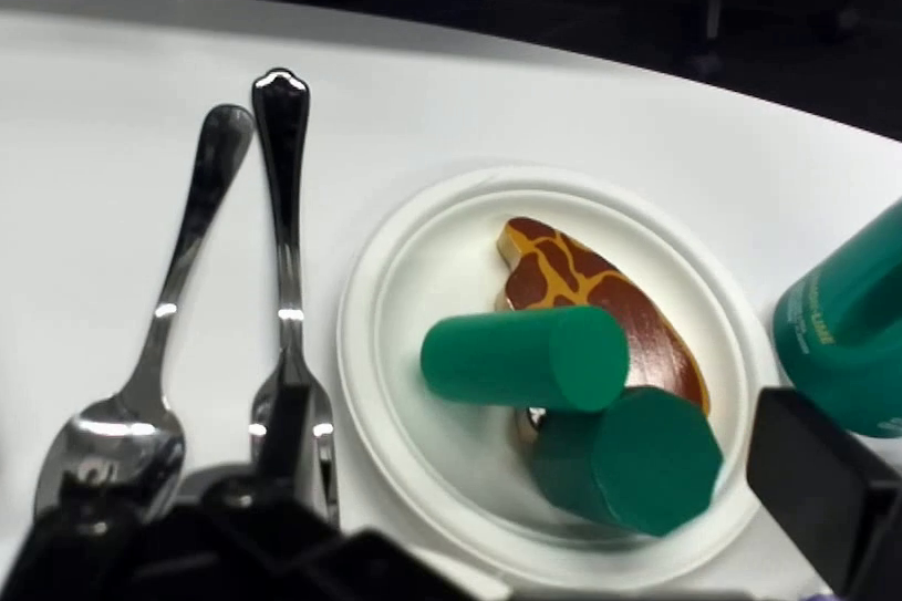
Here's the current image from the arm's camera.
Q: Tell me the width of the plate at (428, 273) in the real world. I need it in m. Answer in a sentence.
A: The plate at (428, 273) measures 0.147m across.
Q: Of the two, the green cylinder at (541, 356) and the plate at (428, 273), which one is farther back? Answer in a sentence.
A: As for the green cylinder at (541, 356) and the plate at (428, 273), the farther away is the plate.
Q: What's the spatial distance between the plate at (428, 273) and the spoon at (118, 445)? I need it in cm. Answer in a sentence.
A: Between the plate at (428, 273) and the spoon at (118, 445), the distance is 11.8cm.
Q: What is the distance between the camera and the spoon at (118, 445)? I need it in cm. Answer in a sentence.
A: From the viewpoint of this photo, the spoon at (118, 445) is 21.5cm away.
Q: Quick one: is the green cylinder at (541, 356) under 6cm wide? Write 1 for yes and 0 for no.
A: 1
